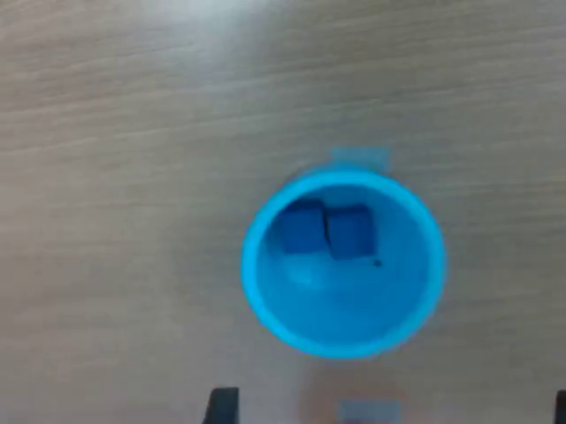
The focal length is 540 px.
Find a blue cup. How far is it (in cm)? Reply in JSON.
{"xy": [355, 308], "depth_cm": 31.8}
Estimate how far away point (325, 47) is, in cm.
30.4
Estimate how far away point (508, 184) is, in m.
0.32
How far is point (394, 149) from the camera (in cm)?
31.9
